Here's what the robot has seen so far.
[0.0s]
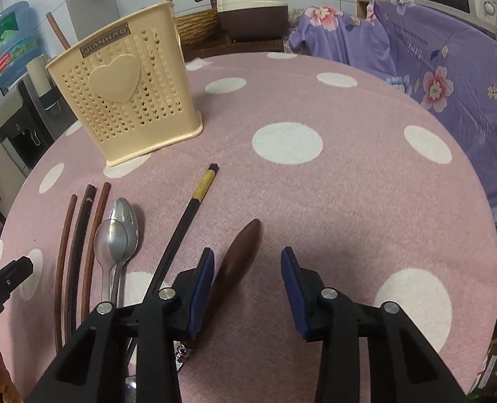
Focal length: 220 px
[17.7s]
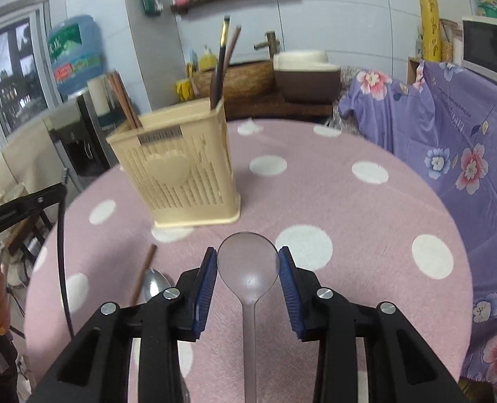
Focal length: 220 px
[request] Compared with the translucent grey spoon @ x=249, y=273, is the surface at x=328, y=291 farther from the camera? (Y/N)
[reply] N
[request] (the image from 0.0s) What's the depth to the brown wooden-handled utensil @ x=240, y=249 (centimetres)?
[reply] 13.6 centimetres or so.
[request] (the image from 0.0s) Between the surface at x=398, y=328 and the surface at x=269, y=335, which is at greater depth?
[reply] The surface at x=269, y=335 is the farther one.
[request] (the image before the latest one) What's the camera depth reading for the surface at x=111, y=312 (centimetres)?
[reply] Maybe 6.0 centimetres.
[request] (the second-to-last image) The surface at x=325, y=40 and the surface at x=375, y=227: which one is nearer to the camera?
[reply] The surface at x=375, y=227 is the nearer one.
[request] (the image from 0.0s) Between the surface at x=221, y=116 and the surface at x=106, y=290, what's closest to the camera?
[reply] Going with the surface at x=106, y=290.
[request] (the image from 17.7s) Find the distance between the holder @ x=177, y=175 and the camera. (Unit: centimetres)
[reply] I'd estimate 24.4 centimetres.
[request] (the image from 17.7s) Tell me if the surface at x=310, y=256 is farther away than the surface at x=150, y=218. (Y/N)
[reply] N
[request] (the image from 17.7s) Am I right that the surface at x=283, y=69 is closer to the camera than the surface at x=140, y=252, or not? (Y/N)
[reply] N
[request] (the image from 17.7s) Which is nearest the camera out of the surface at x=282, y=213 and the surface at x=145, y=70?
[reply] The surface at x=282, y=213 is nearer.
